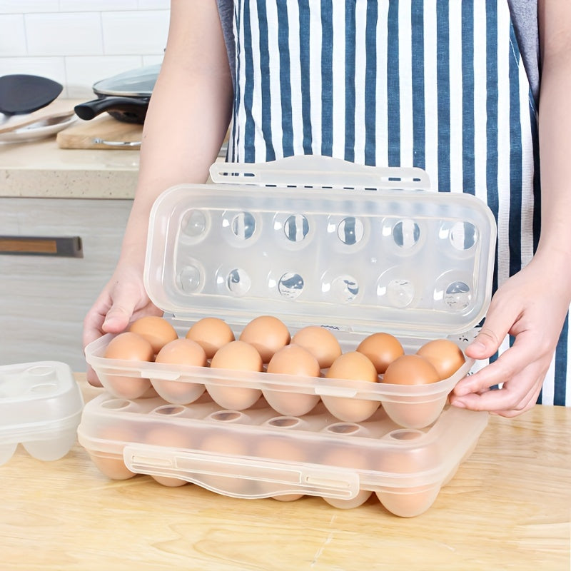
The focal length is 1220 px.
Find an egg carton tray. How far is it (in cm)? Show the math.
Pixel: (280, 450)
Edges: (78, 436), (460, 462)
Span in the image = √((460 − 78)² + (462 − 436)²) = 383 px
True span ≈ 31.9 cm
Depth = focal length × true span / span in the image = 1220 × 31.9 / 383 = 101.6 cm
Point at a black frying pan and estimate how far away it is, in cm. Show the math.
Pixel: (122, 95)
Edges: (78, 116), (160, 68)
Span in the image = √((160 − 78)² + (116 − 68)²) = 95 px
True span ≈ 15.0 cm
Depth = focal length × true span / span in the image = 1220 × 15.0 / 95 = 192.6 cm
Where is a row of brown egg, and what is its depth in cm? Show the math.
Pixel: (273, 358)
Edges: (104, 355), (458, 367)
Span in the image = √((458 − 104)² + (367 − 355)²) = 354 px
True span ≈ 31.0 cm
Depth = focal length × true span / span in the image = 1220 × 31.0 / 354 = 106.8 cm
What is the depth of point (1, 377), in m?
1.140
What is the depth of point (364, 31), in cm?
128.3
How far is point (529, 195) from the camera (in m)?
1.300
